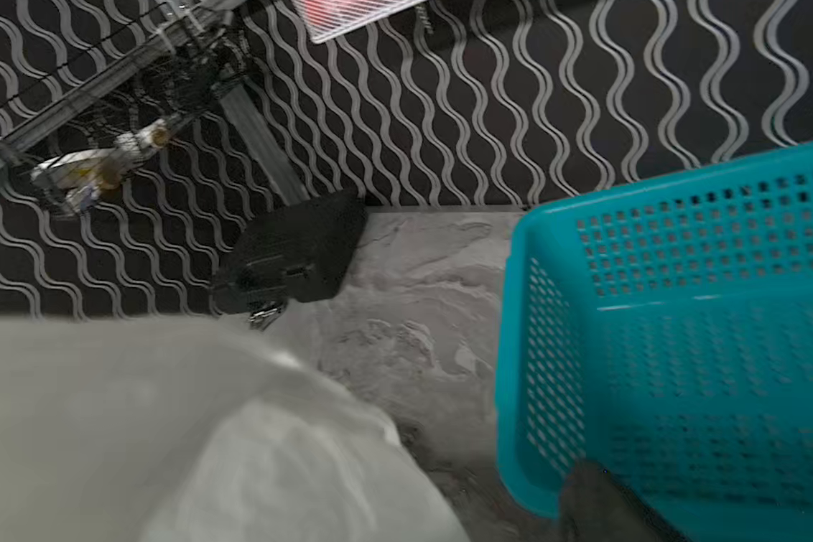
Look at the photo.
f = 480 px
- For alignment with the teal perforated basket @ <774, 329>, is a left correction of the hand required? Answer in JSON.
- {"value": false}
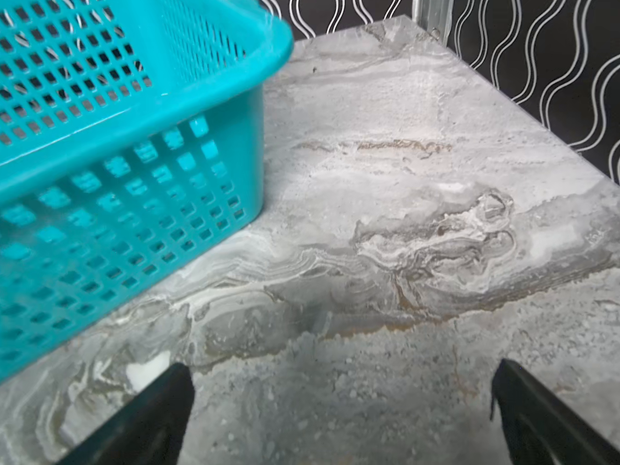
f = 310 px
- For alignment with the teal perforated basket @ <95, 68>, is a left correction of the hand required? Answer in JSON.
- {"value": true}
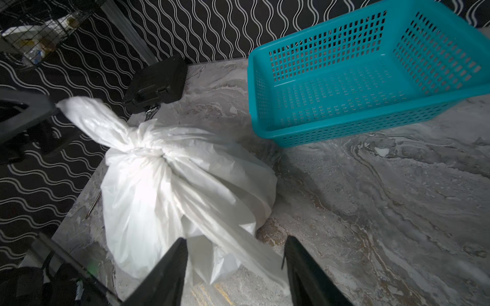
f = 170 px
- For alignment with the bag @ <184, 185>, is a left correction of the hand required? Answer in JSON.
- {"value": true}
